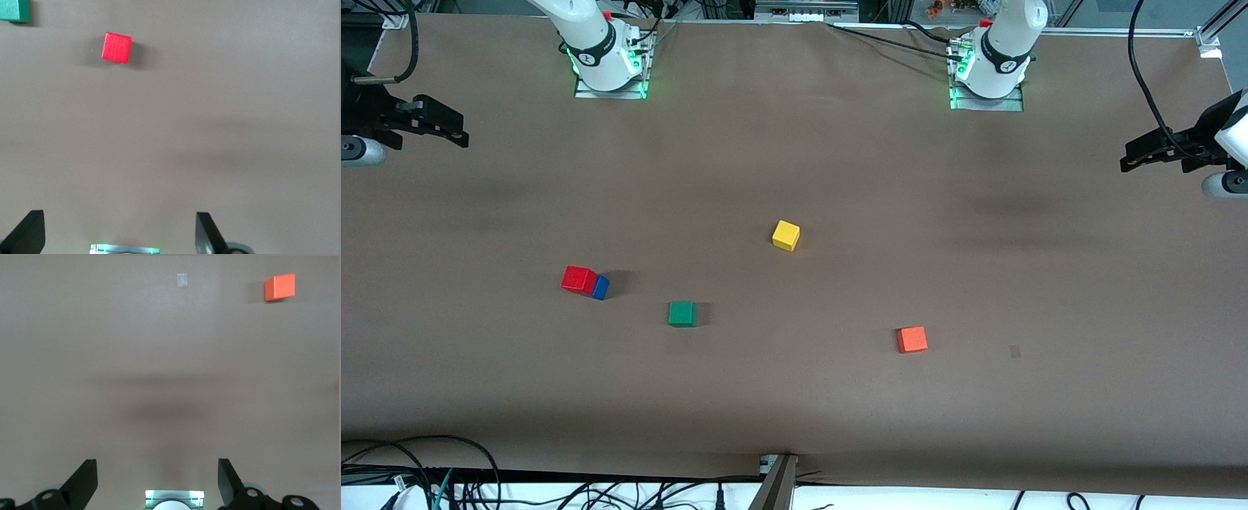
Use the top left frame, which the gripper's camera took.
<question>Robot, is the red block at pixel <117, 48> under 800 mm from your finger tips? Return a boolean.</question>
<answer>True</answer>
